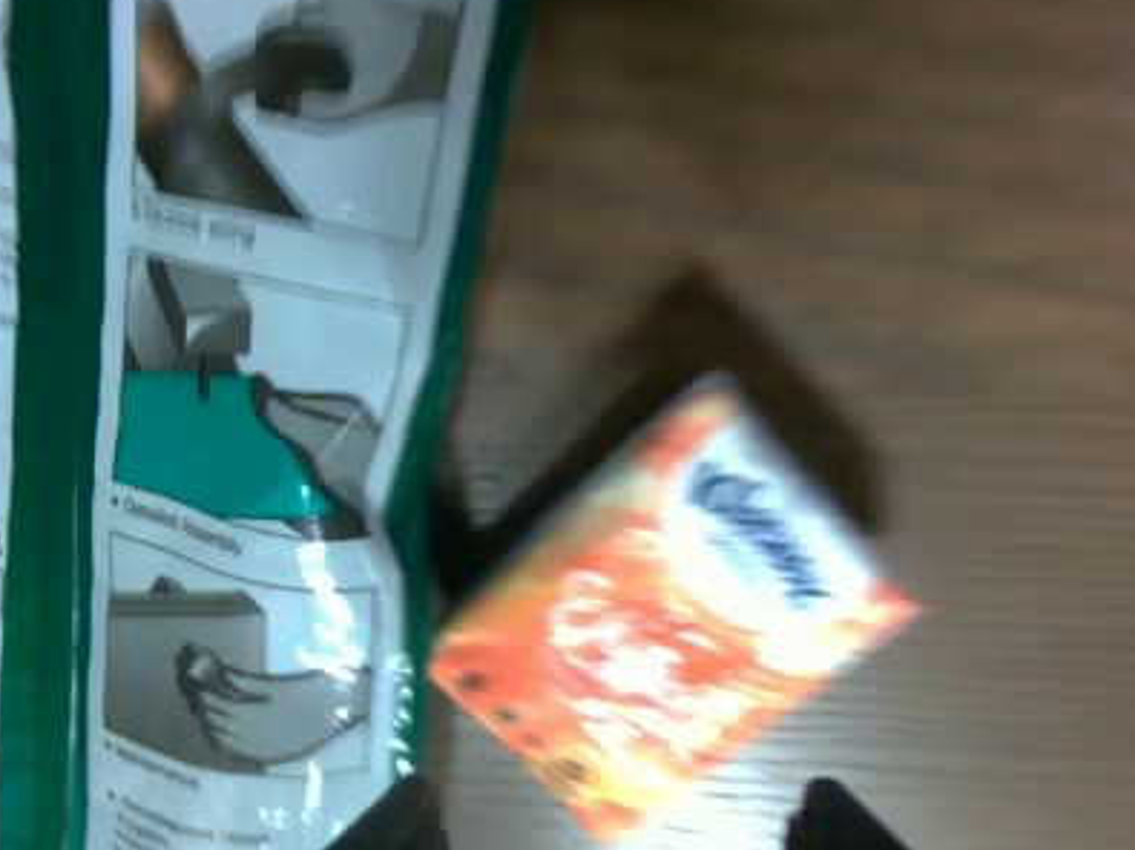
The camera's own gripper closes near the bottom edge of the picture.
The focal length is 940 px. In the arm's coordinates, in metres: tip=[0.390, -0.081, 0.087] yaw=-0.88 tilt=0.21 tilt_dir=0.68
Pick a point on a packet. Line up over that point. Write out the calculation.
Packet: at (693, 598)
Going straight down, the gripper lands at: (602, 608)
Gap right in the image ≈ 0.015 m
Gap up in the image ≈ 0.002 m
Image right, in the arm's axes = (cos(yaw), sin(yaw)) = (cos(-0.88), sin(-0.88)) = (0.637, -0.771)
Image up, in the arm's axes = (-sin(yaw), cos(yaw)) = (0.771, 0.637)
Move = gap right * image right + gap up * image up = 0.015 * (0.637, -0.771) + 0.002 * (0.771, 0.637) = (0.011, -0.010) m
New position = tip + move = (0.390, -0.081) + (0.011, -0.010) = (0.401, -0.091) m
Length of the move = sqrt(0.011^2 + (-0.010)^2) = 0.015 m
Lined up already (within 0.02 m)? 0.015 < 0.02, so yes
